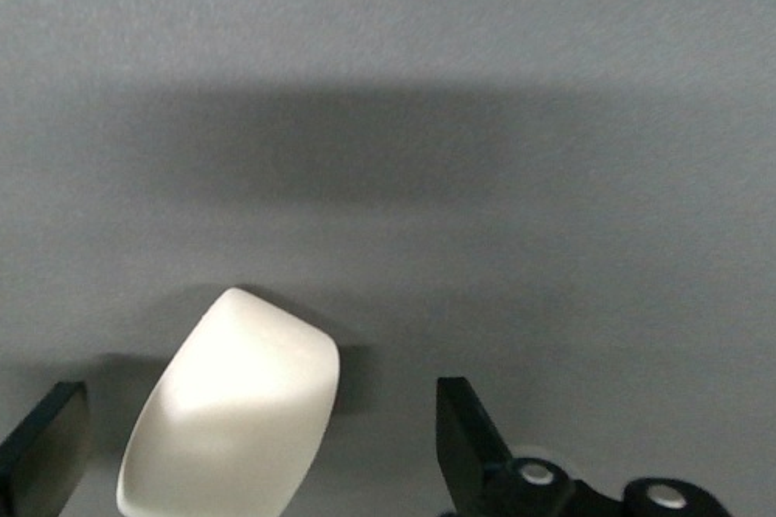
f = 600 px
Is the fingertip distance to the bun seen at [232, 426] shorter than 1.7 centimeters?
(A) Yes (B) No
B
